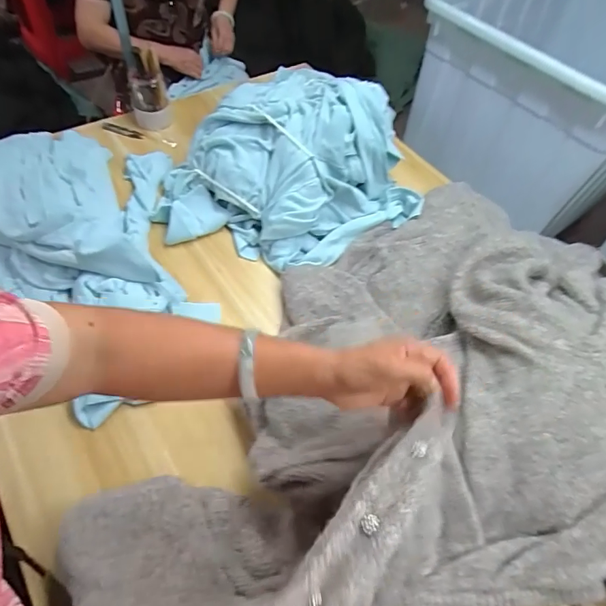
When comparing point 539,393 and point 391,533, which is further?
point 539,393

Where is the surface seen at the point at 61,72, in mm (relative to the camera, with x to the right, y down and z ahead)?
(-1245, -1189, 2160)

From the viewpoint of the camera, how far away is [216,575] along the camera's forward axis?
47.1 cm

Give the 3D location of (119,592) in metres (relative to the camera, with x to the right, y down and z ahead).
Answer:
(-0.196, 0.310, 0.448)

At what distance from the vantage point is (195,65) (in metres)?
1.214

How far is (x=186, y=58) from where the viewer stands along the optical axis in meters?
1.192

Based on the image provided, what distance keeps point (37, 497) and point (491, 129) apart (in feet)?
4.810

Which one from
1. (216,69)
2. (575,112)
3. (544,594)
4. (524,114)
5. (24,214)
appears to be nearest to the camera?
(544,594)

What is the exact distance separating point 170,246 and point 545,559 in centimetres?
74.2

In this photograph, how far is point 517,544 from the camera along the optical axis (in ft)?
1.700

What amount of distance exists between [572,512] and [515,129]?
3.677ft

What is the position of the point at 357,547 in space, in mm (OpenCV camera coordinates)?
(43, 196, 336)

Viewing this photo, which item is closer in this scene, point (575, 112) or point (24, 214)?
point (24, 214)

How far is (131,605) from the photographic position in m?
0.449

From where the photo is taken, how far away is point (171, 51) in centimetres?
118.3

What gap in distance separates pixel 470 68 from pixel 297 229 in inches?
34.34

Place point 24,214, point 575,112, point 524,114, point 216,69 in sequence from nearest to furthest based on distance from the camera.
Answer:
1. point 24,214
2. point 575,112
3. point 524,114
4. point 216,69

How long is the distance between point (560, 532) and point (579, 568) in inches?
1.49

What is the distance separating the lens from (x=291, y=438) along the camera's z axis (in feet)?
1.692

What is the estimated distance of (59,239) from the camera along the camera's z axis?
666 millimetres

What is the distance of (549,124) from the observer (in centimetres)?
118.0

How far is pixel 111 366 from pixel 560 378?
0.518 metres

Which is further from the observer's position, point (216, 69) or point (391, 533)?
point (216, 69)
